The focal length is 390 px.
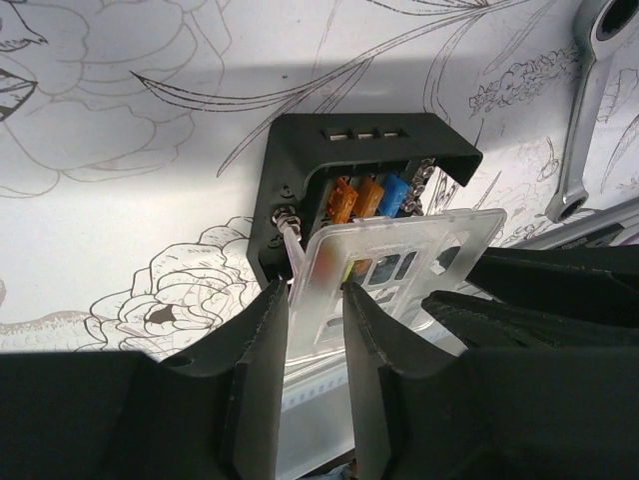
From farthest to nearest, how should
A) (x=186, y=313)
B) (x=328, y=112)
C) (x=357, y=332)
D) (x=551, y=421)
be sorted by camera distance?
1. (x=186, y=313)
2. (x=328, y=112)
3. (x=357, y=332)
4. (x=551, y=421)

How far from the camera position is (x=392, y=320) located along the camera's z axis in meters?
0.100

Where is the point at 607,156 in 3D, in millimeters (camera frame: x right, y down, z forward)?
(240, -71, 323)

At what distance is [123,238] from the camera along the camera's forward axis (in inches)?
6.08

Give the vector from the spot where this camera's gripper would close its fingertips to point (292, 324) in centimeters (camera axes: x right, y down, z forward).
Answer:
(-0.5, 1.5, 0.7)

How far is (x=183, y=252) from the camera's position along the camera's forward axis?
17.6 centimetres

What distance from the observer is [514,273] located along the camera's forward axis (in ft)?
0.583

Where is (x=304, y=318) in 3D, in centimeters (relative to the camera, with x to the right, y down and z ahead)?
(-0.6, 3.1, 15.8)

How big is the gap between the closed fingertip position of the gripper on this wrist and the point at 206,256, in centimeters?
6.0

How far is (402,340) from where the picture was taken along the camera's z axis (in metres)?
0.087

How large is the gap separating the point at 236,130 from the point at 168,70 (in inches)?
1.25

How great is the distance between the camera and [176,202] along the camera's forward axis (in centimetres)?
15.4

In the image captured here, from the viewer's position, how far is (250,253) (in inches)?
7.50

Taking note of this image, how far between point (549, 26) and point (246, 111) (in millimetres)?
148

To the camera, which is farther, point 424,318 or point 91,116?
point 424,318

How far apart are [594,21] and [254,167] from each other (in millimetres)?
168

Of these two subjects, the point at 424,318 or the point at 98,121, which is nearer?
the point at 98,121

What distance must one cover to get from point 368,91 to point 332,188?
0.142 ft

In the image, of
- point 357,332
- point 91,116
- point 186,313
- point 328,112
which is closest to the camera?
point 357,332

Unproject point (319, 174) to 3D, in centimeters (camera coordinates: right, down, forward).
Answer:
(0.0, -2.5, 14.5)

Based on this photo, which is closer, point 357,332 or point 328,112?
point 357,332

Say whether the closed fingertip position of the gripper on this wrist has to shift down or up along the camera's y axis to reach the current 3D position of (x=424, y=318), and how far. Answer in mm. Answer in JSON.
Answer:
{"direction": "down", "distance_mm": 22}

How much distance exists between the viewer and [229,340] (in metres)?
0.087

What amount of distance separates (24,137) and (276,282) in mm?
87

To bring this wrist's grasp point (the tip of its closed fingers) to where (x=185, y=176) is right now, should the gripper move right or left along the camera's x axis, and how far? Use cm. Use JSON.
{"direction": "left", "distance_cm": 4.4}

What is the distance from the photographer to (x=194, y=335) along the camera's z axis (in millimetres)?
230

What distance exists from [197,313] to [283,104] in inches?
5.00
